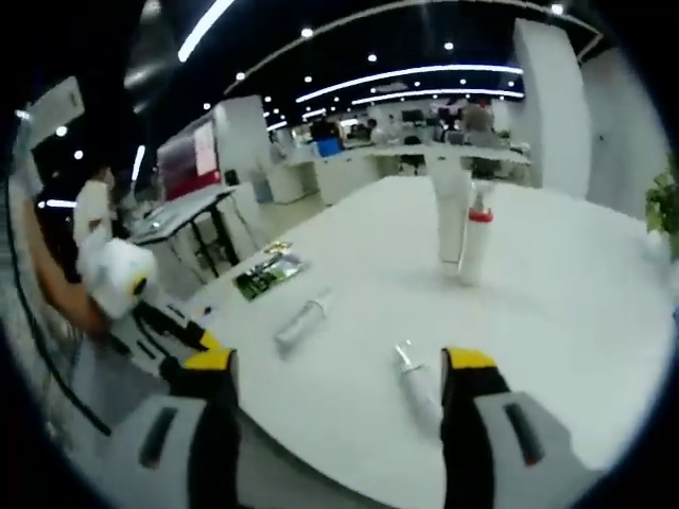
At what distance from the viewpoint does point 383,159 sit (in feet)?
9.587

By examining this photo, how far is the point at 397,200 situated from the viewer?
2.469 feet

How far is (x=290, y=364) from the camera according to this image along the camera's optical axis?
25.8 cm

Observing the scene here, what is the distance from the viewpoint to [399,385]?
20.9 centimetres

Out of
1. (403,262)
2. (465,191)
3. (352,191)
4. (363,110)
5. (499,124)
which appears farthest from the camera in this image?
(363,110)

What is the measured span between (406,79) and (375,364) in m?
5.985

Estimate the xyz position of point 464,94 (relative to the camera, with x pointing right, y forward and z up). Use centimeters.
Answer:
(296.1, 367.1, 377.6)

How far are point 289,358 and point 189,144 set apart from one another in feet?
2.162

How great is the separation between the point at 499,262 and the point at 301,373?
1.302 feet

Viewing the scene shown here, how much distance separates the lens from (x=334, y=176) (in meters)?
2.914

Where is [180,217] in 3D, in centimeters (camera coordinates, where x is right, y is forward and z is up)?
(-36.5, 41.1, 8.0)

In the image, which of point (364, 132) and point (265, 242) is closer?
point (265, 242)

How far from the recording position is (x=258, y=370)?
0.250 m

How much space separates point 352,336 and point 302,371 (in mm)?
82

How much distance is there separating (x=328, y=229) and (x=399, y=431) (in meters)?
0.528

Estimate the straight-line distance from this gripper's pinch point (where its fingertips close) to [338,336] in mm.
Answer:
172

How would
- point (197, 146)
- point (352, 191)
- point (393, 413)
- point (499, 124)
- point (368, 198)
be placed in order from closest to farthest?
point (393, 413)
point (197, 146)
point (368, 198)
point (352, 191)
point (499, 124)

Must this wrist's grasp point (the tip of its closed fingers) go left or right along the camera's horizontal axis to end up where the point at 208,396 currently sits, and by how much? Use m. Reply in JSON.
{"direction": "left", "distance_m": 0.061}

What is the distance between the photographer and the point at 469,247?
0.297 meters

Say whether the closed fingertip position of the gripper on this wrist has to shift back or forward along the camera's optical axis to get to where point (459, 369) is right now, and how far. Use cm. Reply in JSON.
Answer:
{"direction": "back", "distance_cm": 5.6}

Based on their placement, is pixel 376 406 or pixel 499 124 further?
pixel 499 124

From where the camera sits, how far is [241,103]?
3488 mm

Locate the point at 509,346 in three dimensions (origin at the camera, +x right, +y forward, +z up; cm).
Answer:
(21.9, 20.5, -12.1)

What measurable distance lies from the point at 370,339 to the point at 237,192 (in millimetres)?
1973

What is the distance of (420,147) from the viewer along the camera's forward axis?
8.487 ft

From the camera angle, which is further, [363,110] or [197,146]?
[363,110]

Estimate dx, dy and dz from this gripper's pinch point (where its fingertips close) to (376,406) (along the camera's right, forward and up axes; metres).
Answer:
(0.027, 0.063, -0.107)
